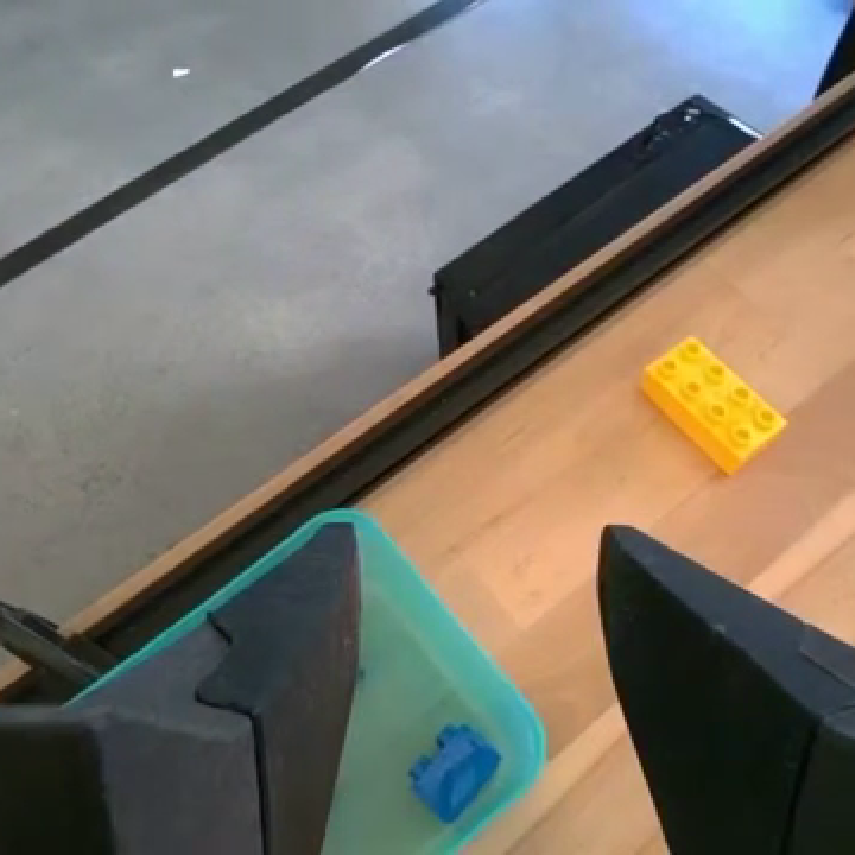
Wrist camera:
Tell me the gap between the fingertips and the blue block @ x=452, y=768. 7.4 in in a straight line.
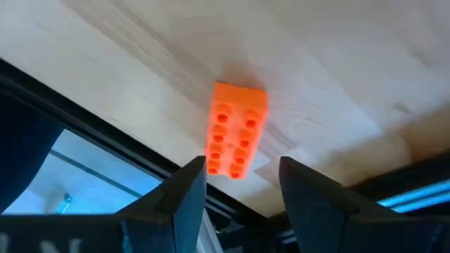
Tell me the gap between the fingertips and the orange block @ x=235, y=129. 1.6 in in a straight line.
